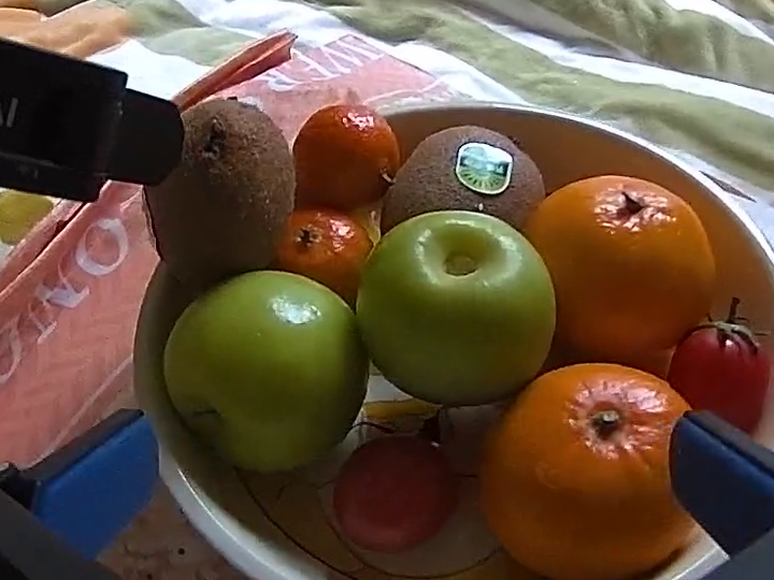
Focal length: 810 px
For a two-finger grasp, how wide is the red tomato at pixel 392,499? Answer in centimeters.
3.2 cm
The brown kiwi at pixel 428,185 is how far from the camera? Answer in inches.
10.0 in
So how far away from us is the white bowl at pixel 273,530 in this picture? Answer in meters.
0.199 m
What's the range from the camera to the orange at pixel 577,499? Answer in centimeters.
17.5 cm
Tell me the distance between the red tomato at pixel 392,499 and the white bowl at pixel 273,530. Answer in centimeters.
3.3 cm
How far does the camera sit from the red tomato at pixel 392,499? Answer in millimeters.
199 mm
